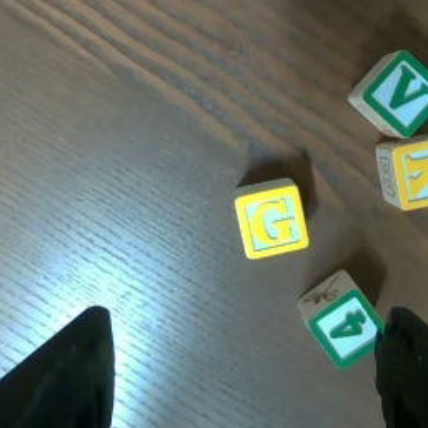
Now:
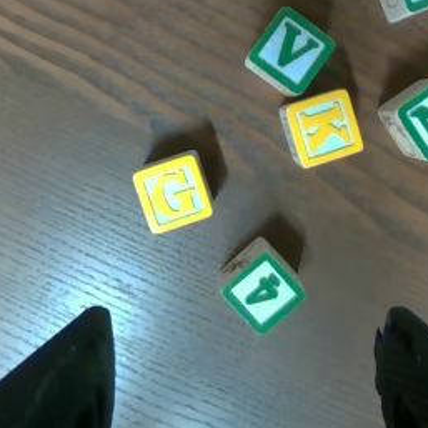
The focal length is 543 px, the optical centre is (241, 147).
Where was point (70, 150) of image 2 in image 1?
[167, 165]
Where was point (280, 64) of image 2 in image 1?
[392, 106]
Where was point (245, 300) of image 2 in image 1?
[330, 333]
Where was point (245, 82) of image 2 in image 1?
[345, 117]
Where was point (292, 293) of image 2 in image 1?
[376, 332]
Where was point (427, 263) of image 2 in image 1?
out of view
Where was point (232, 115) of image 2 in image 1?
[329, 148]
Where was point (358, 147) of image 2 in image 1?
out of view
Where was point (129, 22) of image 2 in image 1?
[239, 46]
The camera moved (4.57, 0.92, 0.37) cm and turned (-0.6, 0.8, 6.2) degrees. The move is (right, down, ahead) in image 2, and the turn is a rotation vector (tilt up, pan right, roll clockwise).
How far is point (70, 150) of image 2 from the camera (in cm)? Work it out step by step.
In image 1: (167, 165)
Lens distortion: small
Corrected for the turn = (167, 165) rotated by (0.6, -0.8, -6.2) degrees = (161, 168)
Shift in x = 161 - 70 = 91 px
Pixels from centre = 161 - 241 = -80 px
Depth = (focal length × move right - pixels from centre × move ahead) / shift = (543 × 4.57 - (-80) × 0.37) / 91 = (2481.51 - (-29.6)) / 91 = 2511.11 / 91 = 27.6 cm
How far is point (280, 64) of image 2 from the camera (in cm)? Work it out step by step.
In image 1: (392, 106)
Lens distortion: small
Corrected for the turn = (392, 106) rotated by (0.6, -0.8, -6.2) degrees = (378, 85)
Shift in x = 378 - 280 = 98 px
Pixels from centre = 378 - 241 = 137 px
Depth = (focal length × move right - pixels from centre × move ahead) / shift = (543 × 4.57 - 137 × 0.37) / 98 = (2481.51 - 50.69) / 98 = 2430.82 / 98 = 24.8 cm
